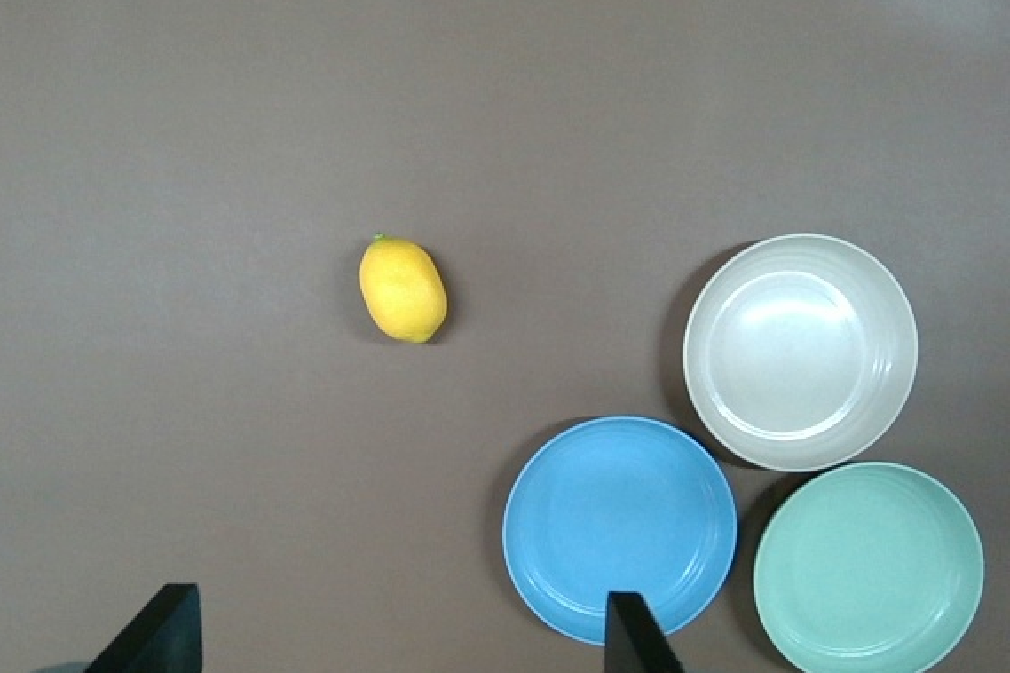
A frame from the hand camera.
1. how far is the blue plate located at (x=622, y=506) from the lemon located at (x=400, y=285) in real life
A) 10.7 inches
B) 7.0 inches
A
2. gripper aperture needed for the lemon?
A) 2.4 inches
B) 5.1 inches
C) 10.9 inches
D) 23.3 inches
A
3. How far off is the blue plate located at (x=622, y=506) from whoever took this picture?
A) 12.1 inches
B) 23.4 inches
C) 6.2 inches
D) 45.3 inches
B
